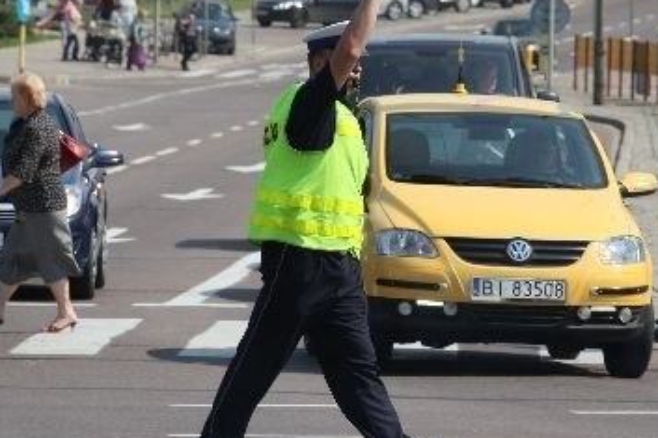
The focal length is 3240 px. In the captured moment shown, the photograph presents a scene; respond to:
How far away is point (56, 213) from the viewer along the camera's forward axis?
19045 millimetres

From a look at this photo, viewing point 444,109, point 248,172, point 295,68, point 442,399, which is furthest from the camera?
point 295,68

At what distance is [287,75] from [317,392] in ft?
195

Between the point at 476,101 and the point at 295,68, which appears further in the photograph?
the point at 295,68

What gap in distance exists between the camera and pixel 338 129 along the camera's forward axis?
11.3 m

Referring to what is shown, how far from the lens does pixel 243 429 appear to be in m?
11.5

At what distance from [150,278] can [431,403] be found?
29.1 ft

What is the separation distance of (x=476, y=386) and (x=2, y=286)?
156 inches

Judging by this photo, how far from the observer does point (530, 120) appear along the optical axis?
18.4m

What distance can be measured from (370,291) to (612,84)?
2080 inches

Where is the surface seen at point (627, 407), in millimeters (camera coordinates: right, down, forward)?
(1425, 900, 15503)

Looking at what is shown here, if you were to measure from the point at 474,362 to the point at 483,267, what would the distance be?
1483 millimetres

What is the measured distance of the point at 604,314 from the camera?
55.5 ft

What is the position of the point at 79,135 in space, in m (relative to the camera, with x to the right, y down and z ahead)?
(-1.81, -0.61, 23.54)

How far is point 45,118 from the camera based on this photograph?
63.0ft

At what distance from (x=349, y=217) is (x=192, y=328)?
8340 mm

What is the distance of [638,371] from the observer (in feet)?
56.6

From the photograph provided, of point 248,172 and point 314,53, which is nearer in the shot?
point 314,53

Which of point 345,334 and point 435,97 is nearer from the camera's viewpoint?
point 345,334

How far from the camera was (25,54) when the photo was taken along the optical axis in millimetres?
75611

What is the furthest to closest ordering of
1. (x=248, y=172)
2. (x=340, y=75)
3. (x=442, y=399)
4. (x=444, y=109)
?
(x=248, y=172)
(x=444, y=109)
(x=442, y=399)
(x=340, y=75)

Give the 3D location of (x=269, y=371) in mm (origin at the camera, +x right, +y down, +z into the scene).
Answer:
(-210, 539, 11430)

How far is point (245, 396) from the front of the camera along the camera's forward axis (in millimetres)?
11493
